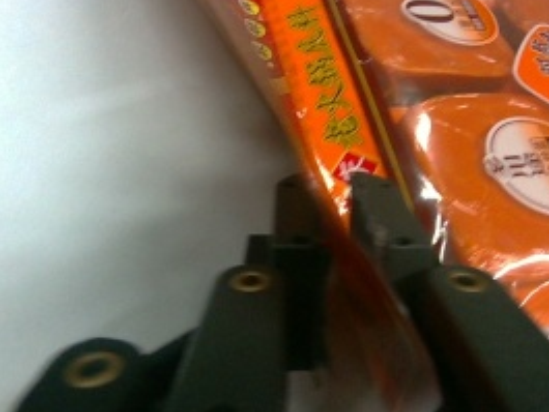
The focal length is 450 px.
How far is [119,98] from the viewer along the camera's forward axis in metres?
0.142

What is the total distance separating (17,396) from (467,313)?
0.090 m

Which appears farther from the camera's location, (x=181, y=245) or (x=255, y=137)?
(x=255, y=137)

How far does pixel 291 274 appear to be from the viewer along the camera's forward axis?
0.266 ft

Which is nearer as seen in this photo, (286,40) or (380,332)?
(380,332)

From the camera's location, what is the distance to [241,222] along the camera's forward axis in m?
0.127

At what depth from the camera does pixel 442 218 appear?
0.115 m

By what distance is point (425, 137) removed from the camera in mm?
128

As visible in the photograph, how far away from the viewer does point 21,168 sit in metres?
0.123

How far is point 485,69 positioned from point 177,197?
0.109 meters

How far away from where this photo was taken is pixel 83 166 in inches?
4.98

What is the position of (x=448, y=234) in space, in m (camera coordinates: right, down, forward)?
(0.043, 0.007, 0.111)

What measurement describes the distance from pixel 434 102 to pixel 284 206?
0.070 metres

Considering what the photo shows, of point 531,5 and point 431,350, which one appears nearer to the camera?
point 431,350

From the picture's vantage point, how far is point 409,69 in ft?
0.467

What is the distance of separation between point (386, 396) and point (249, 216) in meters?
0.061

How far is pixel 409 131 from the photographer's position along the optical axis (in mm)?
129

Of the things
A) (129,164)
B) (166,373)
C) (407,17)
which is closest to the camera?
(166,373)

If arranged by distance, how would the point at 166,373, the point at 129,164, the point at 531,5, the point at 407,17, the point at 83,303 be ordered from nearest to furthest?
the point at 166,373 < the point at 83,303 < the point at 129,164 < the point at 407,17 < the point at 531,5

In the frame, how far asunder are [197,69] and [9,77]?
2.26 inches

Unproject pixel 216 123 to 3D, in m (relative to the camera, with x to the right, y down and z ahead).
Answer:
(-0.018, -0.027, 0.144)

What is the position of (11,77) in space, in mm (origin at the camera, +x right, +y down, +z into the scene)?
(-80, -39, 138)

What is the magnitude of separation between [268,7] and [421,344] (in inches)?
5.05
